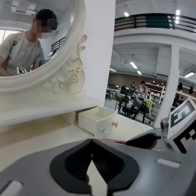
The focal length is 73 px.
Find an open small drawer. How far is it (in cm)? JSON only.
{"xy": [98, 122], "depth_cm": 20.6}
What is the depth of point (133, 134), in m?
0.271
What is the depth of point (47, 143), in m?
0.185
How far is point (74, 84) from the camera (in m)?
0.344
